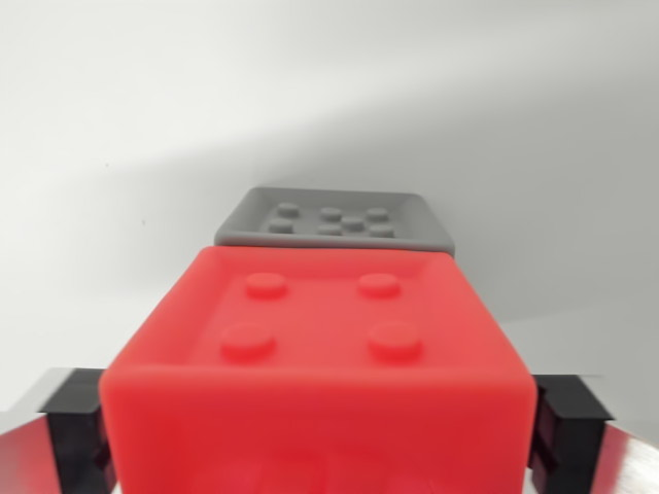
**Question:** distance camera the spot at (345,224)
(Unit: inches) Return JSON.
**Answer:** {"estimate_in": 5.4}

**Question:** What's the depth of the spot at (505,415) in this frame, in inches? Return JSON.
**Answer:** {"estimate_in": 2.7}

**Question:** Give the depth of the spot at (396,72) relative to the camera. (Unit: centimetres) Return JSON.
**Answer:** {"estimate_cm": 15.2}

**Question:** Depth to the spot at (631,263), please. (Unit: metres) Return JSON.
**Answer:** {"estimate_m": 0.169}

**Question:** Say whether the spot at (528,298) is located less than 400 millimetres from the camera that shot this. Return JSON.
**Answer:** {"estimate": true}

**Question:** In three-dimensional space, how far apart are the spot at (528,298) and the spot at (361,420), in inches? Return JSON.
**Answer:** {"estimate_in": 4.8}

